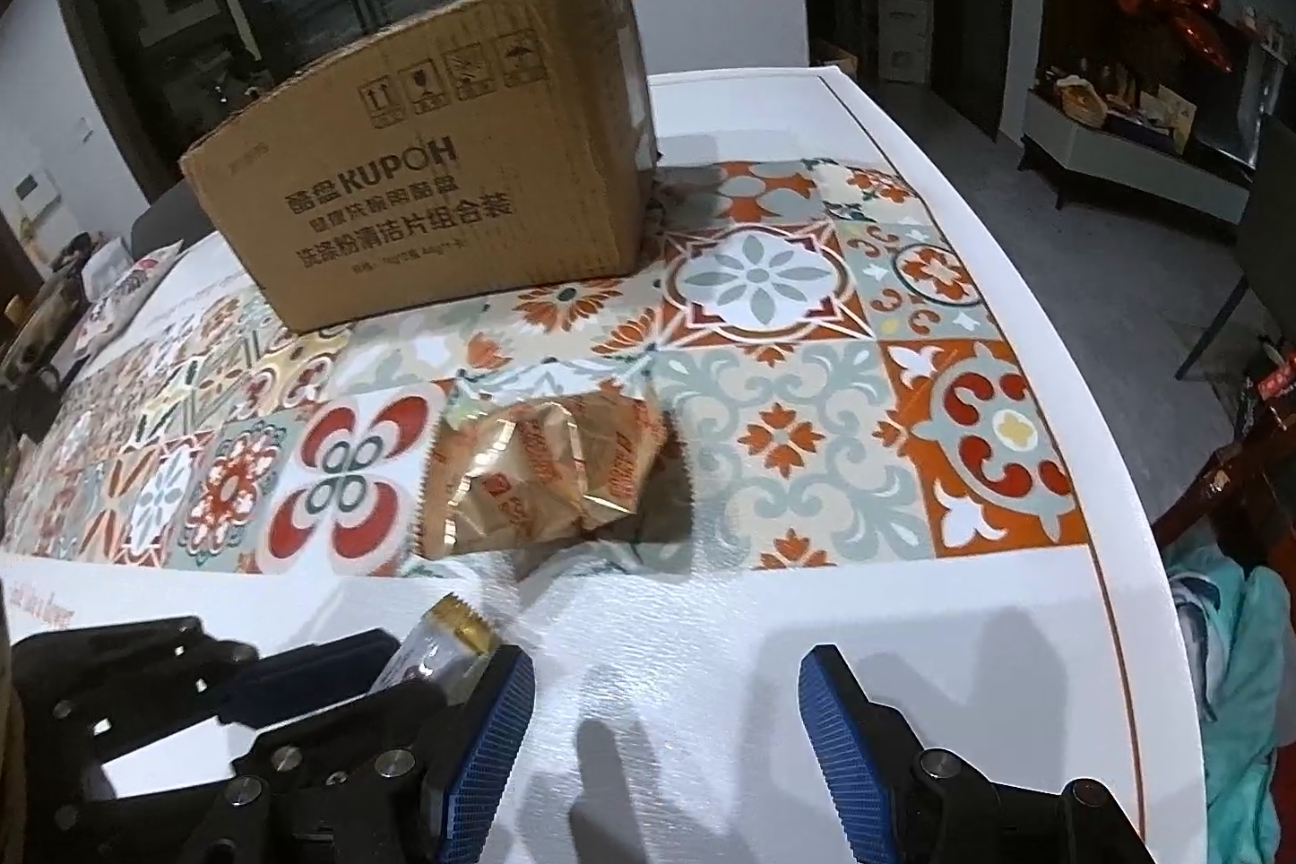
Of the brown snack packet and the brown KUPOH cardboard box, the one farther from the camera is the brown KUPOH cardboard box.
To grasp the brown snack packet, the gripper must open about 0.041 m.
